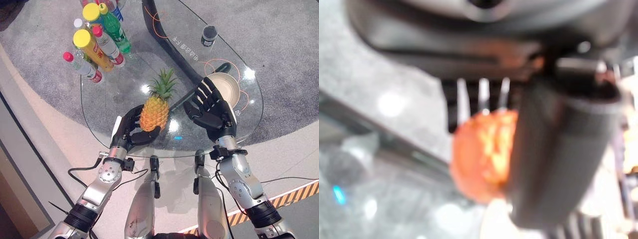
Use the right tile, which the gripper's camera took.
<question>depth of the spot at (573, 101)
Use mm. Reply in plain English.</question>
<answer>42 millimeters, roughly.</answer>
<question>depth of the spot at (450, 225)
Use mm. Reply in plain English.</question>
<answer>303 millimeters, roughly.</answer>
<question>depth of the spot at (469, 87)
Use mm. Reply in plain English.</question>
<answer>125 millimeters, roughly.</answer>
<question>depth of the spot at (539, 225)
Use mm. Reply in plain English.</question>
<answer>79 millimeters, roughly.</answer>
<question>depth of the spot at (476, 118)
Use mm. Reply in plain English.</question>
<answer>132 millimeters, roughly.</answer>
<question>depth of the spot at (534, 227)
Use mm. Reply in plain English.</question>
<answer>82 millimeters, roughly.</answer>
